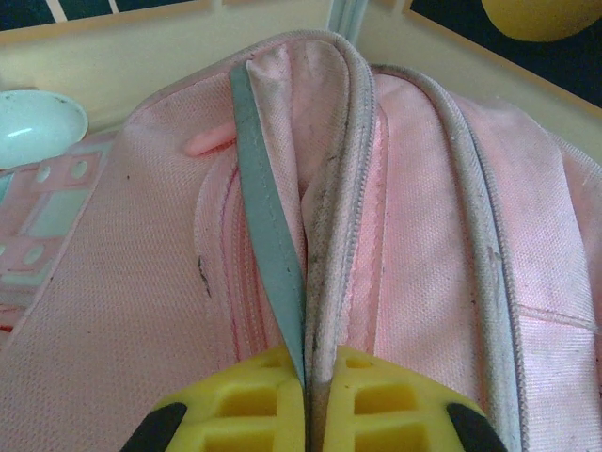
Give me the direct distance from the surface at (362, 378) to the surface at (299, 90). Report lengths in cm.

~10.0 cm

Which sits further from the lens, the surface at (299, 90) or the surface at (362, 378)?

The surface at (299, 90)

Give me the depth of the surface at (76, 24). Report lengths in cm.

~37.7 cm

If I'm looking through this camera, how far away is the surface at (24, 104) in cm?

~37.5 cm

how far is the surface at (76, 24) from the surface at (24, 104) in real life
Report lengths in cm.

~9.6 cm

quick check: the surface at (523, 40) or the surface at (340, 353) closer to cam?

The surface at (340, 353)

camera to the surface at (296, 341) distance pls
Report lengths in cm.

~7.9 cm

